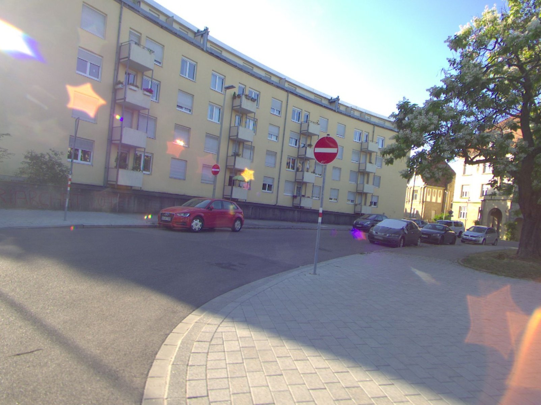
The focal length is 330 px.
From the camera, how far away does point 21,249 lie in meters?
6.97

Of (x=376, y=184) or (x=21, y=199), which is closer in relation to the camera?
(x=21, y=199)

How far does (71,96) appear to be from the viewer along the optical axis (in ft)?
71.9

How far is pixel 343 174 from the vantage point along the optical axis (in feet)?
145

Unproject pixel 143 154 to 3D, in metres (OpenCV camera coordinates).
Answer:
(-9.78, -3.57, 26.46)

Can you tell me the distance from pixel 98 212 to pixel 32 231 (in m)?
5.87

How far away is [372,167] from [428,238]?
24.2 metres

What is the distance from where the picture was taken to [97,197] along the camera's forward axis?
1566 centimetres

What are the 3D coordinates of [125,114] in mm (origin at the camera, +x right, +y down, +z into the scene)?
(-10560, -6175, 25107)

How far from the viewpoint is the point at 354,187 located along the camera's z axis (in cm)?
4527

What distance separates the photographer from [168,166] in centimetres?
2808

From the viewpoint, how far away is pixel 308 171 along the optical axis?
4026 centimetres

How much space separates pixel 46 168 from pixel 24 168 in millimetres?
2735

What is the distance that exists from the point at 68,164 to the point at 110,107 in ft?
15.7

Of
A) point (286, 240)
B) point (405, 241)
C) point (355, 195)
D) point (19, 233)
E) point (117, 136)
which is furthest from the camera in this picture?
point (355, 195)

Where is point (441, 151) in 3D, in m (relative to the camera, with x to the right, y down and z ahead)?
(5.61, -1.62, 10.68)

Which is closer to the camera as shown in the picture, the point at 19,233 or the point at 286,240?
the point at 19,233

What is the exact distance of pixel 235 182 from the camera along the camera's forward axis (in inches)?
1329

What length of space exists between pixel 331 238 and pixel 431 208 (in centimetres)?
6260

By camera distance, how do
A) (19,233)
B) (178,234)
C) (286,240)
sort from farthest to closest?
(286,240)
(178,234)
(19,233)

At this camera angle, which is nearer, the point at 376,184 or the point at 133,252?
the point at 133,252

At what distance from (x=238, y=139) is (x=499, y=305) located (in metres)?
28.8

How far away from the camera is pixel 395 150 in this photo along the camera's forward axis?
12211 millimetres
